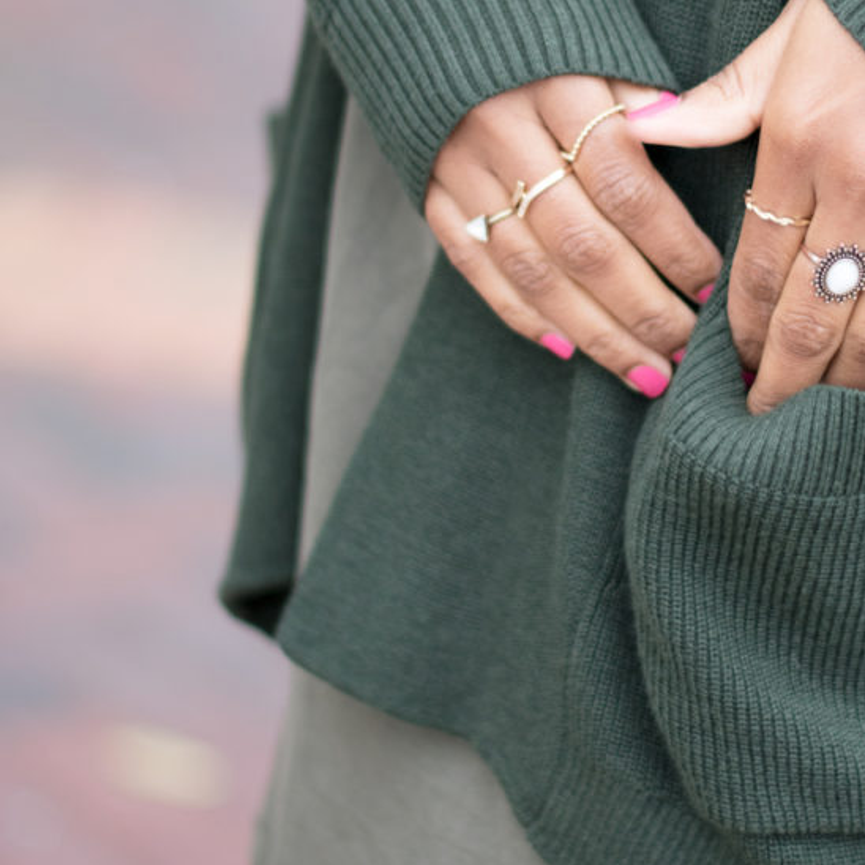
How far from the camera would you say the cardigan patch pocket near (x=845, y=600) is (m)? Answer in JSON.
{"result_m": 0.936}

